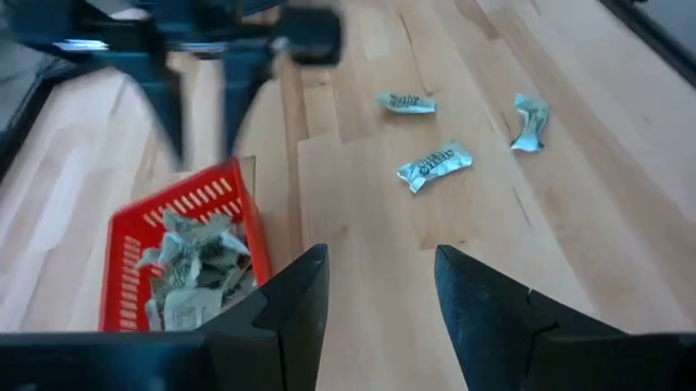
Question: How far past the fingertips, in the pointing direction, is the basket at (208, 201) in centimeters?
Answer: Around 17.4 centimetres.

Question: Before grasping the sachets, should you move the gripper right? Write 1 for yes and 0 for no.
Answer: 1

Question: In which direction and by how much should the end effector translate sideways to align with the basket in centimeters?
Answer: Left 12.8 centimetres.

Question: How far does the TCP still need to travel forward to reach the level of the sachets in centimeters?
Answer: Around 16.8 centimetres.

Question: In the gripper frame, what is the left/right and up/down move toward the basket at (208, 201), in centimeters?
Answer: Left 12.8 centimetres and down 4.5 centimetres.

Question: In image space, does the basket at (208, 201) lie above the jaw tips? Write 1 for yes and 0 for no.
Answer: 1.

